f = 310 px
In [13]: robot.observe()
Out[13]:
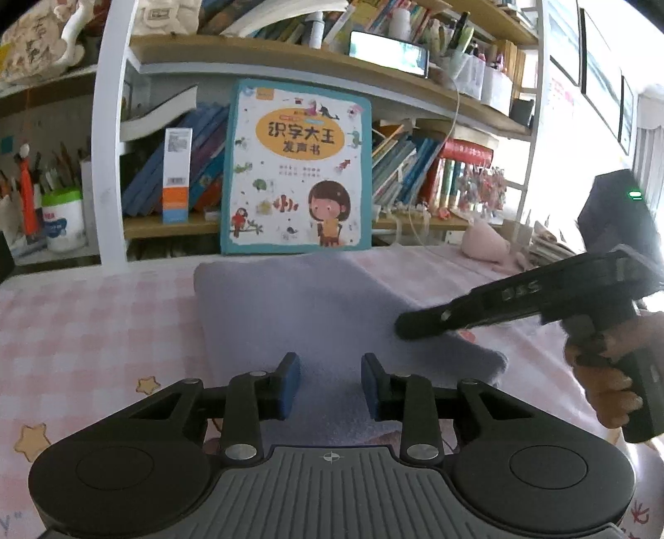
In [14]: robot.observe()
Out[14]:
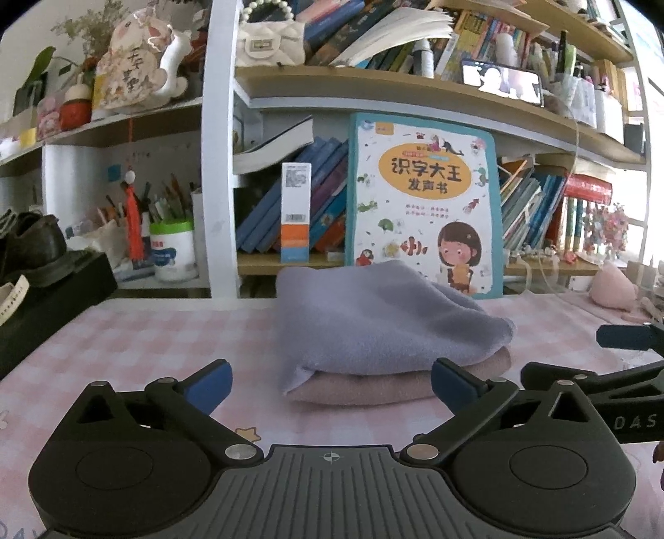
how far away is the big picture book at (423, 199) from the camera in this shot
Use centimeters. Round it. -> 43
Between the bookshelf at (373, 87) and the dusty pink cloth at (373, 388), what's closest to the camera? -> dusty pink cloth
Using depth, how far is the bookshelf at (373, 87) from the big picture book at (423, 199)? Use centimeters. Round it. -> 20
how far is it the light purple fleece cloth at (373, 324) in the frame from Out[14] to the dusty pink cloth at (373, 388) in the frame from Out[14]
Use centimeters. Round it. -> 5
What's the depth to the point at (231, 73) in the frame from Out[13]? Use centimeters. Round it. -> 44
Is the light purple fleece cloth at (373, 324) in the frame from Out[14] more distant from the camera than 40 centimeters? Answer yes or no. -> no
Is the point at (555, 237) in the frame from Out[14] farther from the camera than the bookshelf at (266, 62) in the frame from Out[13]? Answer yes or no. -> yes
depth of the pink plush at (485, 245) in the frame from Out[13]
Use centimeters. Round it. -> 56
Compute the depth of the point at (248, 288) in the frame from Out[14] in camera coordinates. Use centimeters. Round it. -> 47
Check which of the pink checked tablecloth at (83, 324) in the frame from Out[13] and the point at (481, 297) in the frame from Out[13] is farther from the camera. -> pink checked tablecloth at (83, 324) in the frame from Out[13]
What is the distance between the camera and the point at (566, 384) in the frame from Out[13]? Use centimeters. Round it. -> 25
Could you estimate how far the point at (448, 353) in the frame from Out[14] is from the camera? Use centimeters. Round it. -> 21
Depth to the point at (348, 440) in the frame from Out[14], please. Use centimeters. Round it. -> 19
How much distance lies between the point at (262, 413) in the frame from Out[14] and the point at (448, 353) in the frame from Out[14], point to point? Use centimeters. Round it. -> 14
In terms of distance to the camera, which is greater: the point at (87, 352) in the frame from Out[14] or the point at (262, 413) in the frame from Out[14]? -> point at (87, 352) in the frame from Out[14]
